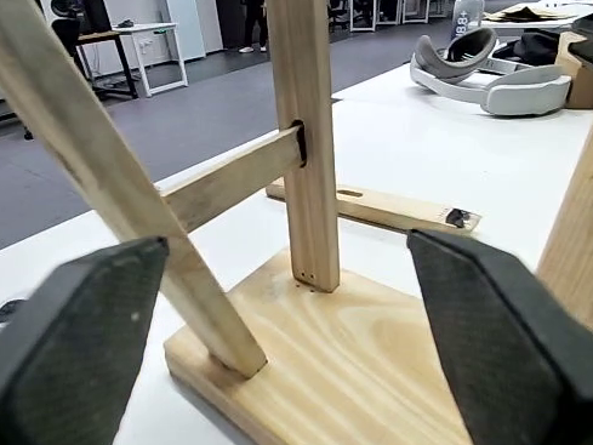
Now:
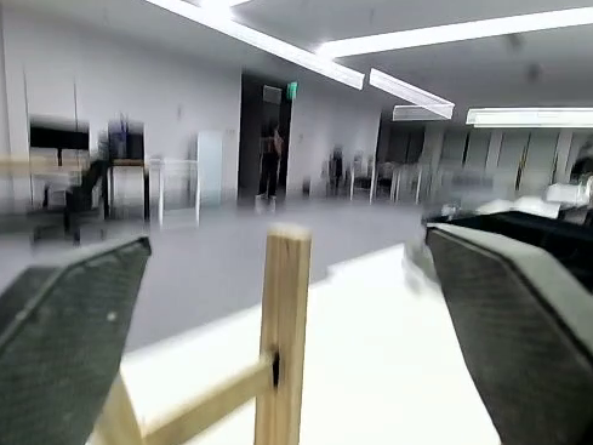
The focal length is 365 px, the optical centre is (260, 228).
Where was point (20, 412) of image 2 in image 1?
on the gripper
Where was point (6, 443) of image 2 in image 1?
on the gripper
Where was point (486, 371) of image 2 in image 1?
on the gripper
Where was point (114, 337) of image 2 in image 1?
on the gripper
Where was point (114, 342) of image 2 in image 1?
on the gripper
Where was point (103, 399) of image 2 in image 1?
on the gripper
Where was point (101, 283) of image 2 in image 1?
on the gripper
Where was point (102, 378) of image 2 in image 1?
on the gripper
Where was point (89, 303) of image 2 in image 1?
on the gripper
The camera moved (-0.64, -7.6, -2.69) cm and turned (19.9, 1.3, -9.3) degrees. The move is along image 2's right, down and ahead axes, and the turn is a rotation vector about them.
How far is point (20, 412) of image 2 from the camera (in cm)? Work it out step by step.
In image 1: it moves with the camera, so can't triangulate
Depth: about 5.3 cm
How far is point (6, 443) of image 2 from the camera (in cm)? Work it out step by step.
In image 1: it moves with the camera, so can't triangulate
Depth: about 5.0 cm
